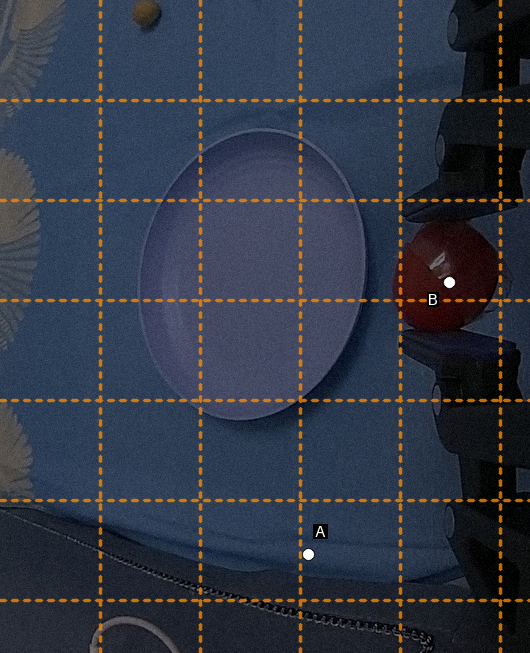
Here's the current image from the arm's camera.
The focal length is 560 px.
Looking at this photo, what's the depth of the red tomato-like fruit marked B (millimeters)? about 133 millimetres
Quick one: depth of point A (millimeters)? about 346 millimetres
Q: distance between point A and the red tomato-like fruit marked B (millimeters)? about 268 millimetres
